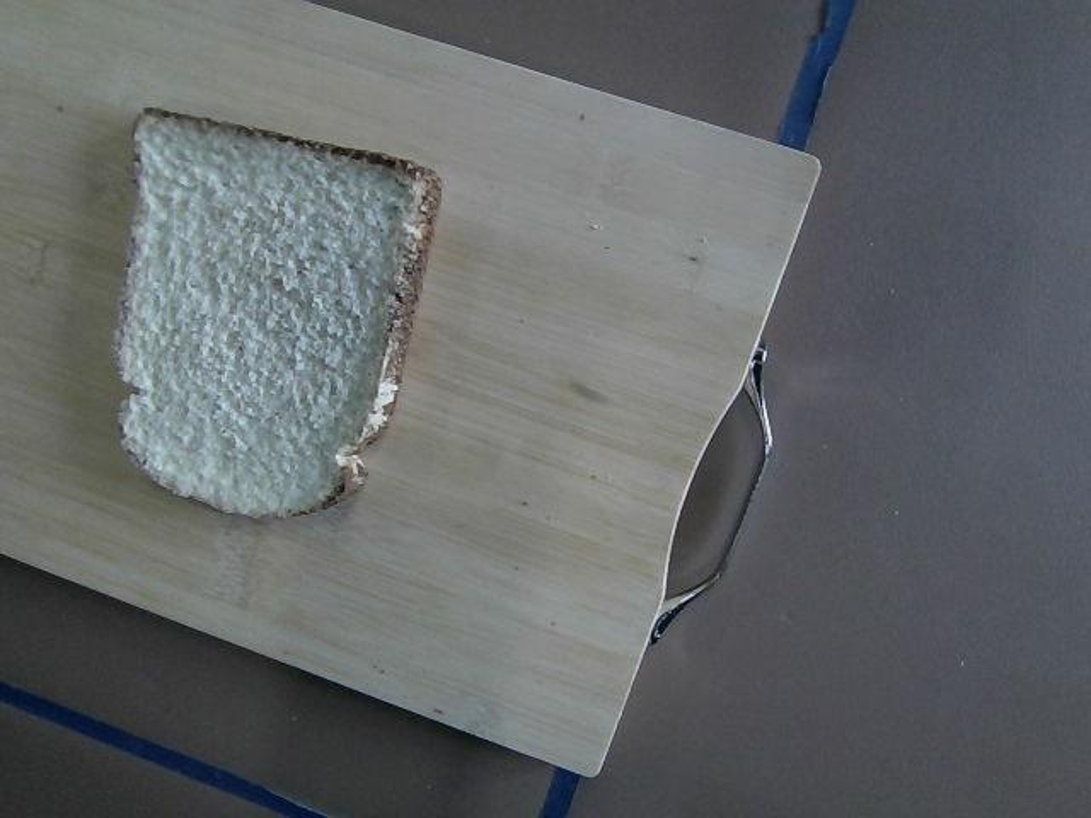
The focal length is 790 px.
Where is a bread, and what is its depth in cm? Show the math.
Pixel: (265, 316)
Edge pixels: (216, 510), (293, 138)
Size in the image = sqrt((293 - 216)^2 + (510 - 138)^2) = 380 px
Actual size: about 14.7 cm
Depth = focal length * actual size / size in the image = 790 * 14.7 / 380 = 30.6 cm
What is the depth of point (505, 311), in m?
0.29
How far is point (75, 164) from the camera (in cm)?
30.3
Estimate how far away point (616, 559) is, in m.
0.30
